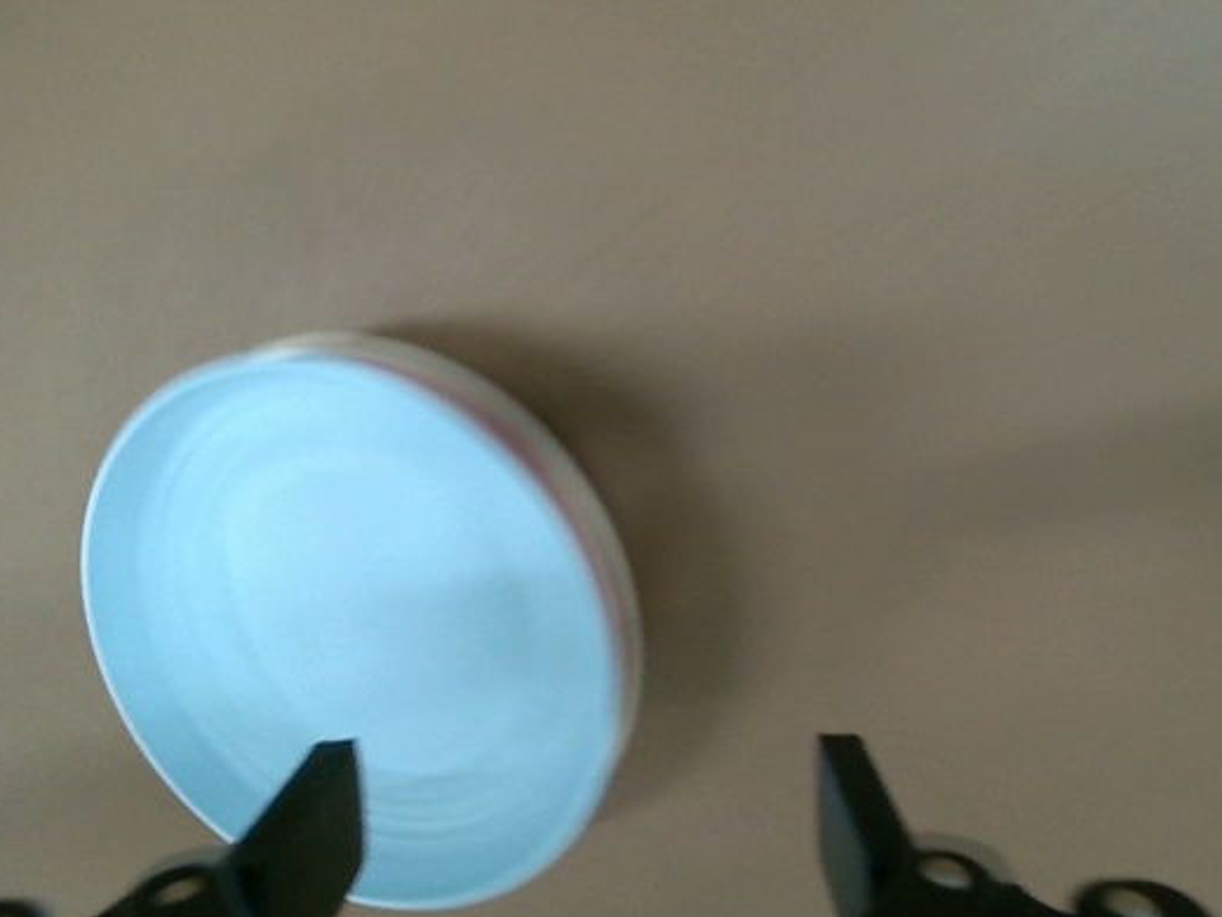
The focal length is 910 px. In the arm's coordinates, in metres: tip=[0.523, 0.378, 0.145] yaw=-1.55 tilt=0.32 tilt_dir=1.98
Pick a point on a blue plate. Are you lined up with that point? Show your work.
Blue plate: at (339, 652)
Spot straight below the gripper: (735, 525)
Error right in the image ≈ -0.128 m
Error up in the image ≈ -0.045 m
Image right, in the arm's axes = (cos(yaw), sin(yaw)) = (cos(-1.55), sin(-1.55)) = (0.021, -1.000)
Image up, in the arm's axes = (-sin(yaw), cos(yaw)) = (1.000, 0.021)
Move = error right × image right + error up × image up = -0.128 × (0.021, -1.000) + (-0.045) × (1.000, 0.021) = (-0.048, 0.127) m
Goal = tip + move = (0.523, 0.378) + (-0.048, 0.127) = (0.475, 0.505) m
Length of the move = √((-0.048)² + 0.127²) = 0.136 m
Lined up (within 0.02 m)? 0.136 ≥ 0.02, so no
